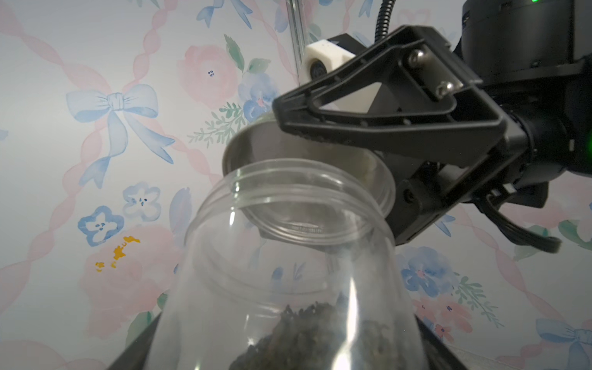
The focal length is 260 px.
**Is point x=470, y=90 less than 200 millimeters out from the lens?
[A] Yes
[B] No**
[A] Yes

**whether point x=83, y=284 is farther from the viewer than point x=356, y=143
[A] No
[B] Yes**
[B] Yes

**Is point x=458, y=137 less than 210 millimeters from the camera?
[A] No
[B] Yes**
[B] Yes

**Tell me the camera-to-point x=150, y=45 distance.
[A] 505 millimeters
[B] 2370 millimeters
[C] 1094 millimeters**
[A] 505 millimeters

